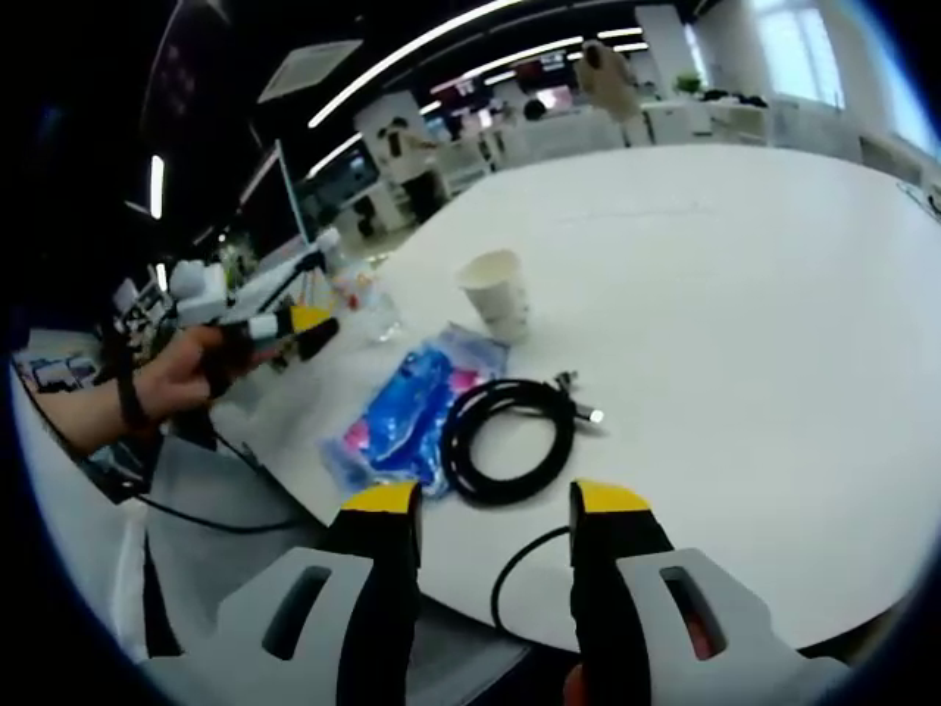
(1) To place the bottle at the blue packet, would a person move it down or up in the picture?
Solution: Down
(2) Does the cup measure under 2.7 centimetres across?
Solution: No
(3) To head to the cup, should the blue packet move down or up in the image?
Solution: Up
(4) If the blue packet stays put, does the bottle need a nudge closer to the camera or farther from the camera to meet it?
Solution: Closer
